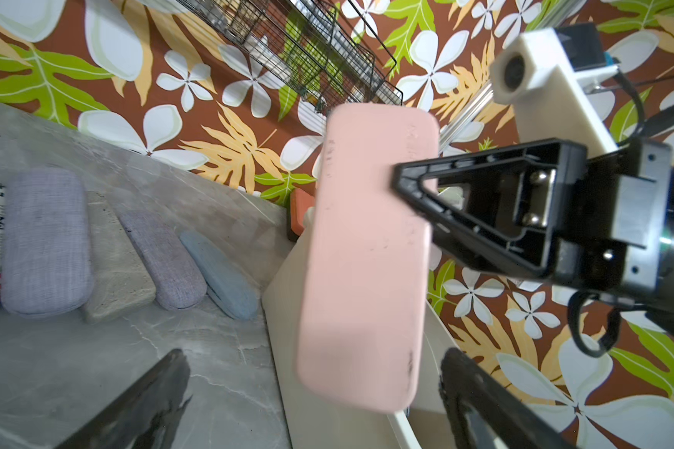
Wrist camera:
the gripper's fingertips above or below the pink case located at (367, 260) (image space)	below
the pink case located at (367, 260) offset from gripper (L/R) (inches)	right by 1.2
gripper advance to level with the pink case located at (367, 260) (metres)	0.056
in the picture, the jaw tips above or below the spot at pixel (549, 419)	above
